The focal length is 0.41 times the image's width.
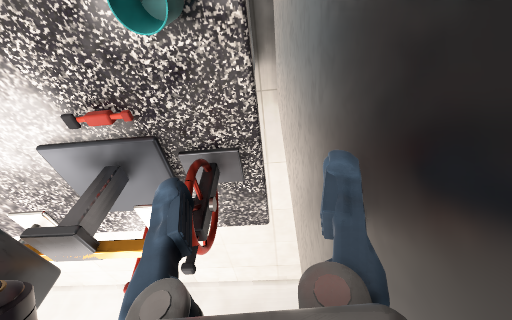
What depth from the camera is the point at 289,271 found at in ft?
9.93

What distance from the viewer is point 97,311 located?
313.7 cm

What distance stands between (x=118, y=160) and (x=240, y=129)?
29.0cm

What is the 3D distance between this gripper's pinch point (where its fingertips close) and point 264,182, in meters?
0.46

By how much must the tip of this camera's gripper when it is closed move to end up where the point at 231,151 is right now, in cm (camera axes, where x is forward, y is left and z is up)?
(36.6, 5.3, 3.0)

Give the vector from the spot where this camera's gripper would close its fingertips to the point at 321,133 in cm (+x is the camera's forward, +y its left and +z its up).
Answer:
(12.6, -7.4, 4.1)

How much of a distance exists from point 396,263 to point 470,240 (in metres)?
0.05

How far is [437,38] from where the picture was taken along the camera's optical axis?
0.237ft

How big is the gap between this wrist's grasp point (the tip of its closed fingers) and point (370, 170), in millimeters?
68

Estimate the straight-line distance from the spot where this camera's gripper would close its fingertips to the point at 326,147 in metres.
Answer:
0.13

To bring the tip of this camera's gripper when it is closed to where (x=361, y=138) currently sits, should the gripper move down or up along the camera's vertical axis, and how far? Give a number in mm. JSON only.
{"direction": "up", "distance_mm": 24}

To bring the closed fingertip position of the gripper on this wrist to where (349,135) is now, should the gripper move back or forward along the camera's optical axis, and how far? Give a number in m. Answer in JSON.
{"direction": "forward", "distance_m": 0.038}

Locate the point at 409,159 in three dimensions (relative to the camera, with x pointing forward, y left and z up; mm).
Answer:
(92, -64, 0)

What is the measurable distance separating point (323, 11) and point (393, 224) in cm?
19.5

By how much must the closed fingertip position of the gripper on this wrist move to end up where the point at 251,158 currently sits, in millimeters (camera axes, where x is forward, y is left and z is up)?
(397, 10, 14)

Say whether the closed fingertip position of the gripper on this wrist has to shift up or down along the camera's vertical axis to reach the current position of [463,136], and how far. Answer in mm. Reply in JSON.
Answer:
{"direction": "up", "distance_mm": 18}

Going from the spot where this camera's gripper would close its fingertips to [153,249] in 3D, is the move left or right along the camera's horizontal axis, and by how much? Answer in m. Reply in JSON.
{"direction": "left", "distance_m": 0.039}

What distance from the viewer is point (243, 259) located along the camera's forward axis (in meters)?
2.82

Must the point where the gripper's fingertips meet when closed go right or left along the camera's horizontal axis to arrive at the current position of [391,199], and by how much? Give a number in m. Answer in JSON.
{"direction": "right", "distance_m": 0.067}

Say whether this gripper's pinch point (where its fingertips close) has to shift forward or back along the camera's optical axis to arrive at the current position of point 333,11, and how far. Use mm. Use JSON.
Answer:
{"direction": "forward", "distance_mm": 54}
